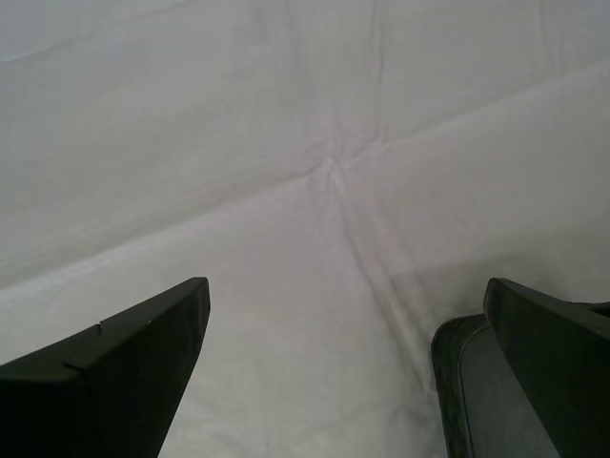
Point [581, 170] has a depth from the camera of 28.7 cm.
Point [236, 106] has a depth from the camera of 28.7 cm.
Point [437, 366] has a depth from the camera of 26.4 cm.
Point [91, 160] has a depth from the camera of 27.8 cm.
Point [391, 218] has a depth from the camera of 28.0 cm.
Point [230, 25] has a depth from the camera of 29.3 cm.
